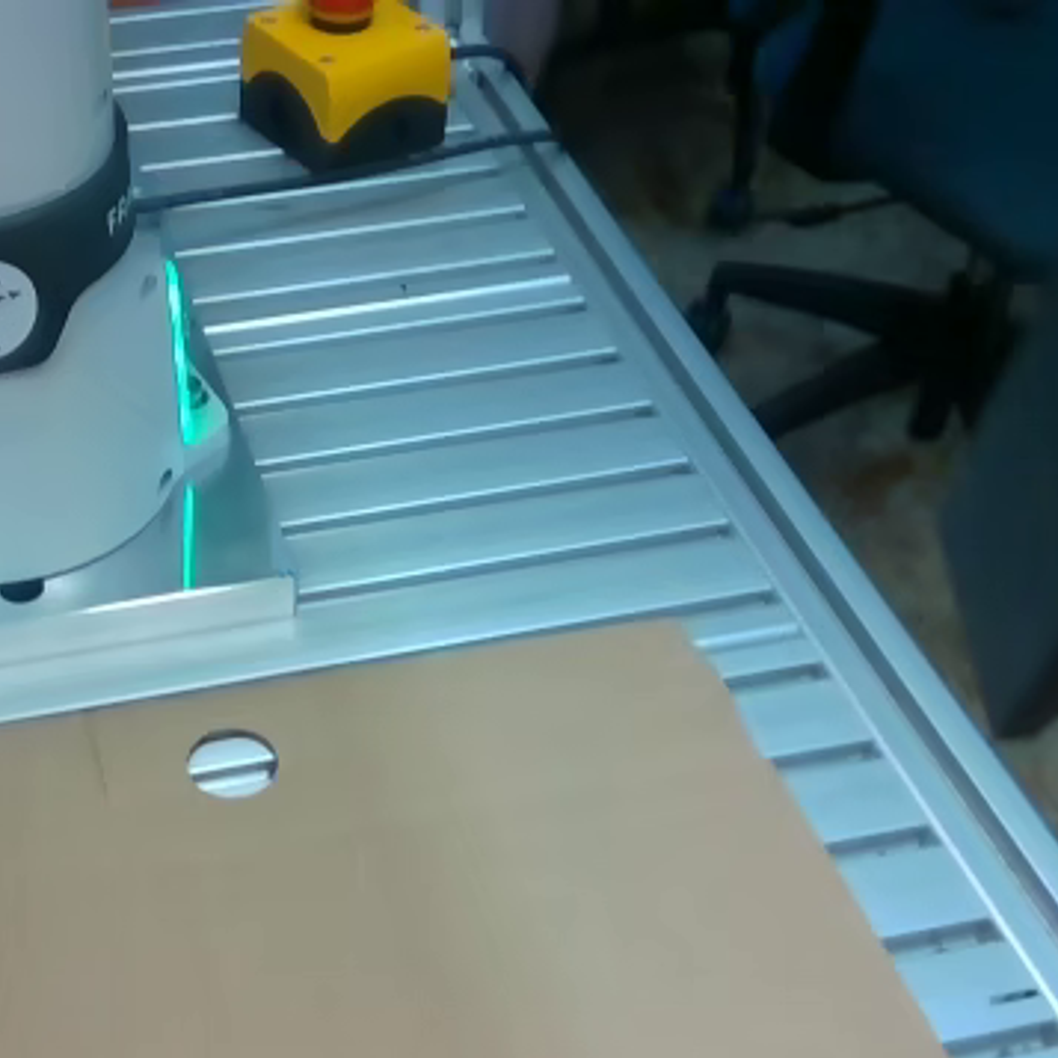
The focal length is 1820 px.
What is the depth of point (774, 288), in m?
2.128
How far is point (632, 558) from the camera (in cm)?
71.4
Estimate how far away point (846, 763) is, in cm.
63.8
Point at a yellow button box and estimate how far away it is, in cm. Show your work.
Location: (345, 60)
Endpoints: (241, 87), (448, 87)
Apparent size = 448 − 241 = 207 px
Real size ≈ 10.5 cm
Distance = focal length × real size / apparent size = 1820 × 10.5 / 207 = 92.3 cm
